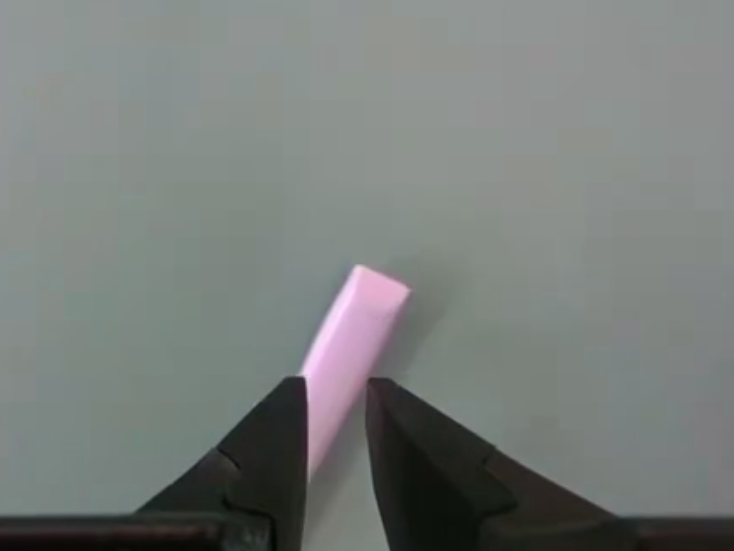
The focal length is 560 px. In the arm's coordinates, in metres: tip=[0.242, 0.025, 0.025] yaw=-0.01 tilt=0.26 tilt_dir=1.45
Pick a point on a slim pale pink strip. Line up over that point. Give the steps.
Slim pale pink strip: at (360, 316)
Going straight down, the gripper lands at: (325, 369)
Offset right in the image ≈ 0.009 m
Offset up in the image ≈ 0.013 m
Image right, in the arm's axes = (cos(yaw), sin(yaw)) = (cos(-0.01), sin(-0.01)) = (1.000, -0.010)
Image up, in the arm's axes = (-sin(yaw), cos(yaw)) = (0.010, 1.000)
Move = offset right × image right + offset up × image up = 0.009 × (1.000, -0.010) + 0.013 × (0.010, 1.000) = (0.009, 0.013) m
New position = tip + move = (0.242, 0.025) + (0.009, 0.013) = (0.251, 0.038) m
Distance to move = √(0.009² + 0.013²) = 0.016 m
Lined up before moving (within 0.02 m)? 0.016 < 0.02, so yes
